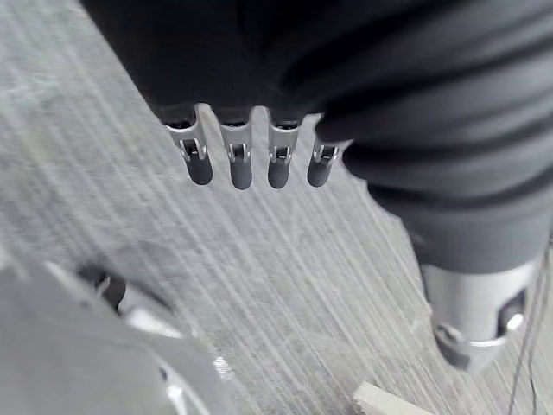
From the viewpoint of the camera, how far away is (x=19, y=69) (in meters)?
0.505

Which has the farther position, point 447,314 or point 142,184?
point 142,184

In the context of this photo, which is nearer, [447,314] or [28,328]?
[447,314]

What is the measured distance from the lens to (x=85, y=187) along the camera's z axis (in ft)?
1.727

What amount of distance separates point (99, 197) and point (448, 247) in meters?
0.616

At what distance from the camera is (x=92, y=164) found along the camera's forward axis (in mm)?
537

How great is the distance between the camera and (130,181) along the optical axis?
0.563 m

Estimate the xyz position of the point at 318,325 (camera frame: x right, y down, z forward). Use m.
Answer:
(0.093, 0.305, 0.717)

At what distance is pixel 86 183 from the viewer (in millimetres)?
528

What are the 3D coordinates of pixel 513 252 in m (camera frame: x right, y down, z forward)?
(0.093, 0.016, 0.106)

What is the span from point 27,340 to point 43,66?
58.2 centimetres

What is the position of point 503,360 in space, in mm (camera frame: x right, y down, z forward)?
(912, 610, 1082)

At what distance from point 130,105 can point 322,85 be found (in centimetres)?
65.2

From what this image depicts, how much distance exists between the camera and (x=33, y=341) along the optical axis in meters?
0.210

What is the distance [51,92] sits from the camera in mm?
524

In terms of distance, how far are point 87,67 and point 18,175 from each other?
0.864 ft

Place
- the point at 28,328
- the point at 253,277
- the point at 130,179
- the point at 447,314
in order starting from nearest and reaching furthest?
the point at 447,314 → the point at 28,328 → the point at 130,179 → the point at 253,277

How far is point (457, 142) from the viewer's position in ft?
0.220

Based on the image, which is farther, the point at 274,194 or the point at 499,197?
the point at 274,194

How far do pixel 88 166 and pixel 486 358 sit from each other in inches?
26.29

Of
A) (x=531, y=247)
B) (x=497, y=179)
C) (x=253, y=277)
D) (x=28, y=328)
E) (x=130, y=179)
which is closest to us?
(x=497, y=179)

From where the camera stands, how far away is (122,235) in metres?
0.542

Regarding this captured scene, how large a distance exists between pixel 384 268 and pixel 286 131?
2.622ft
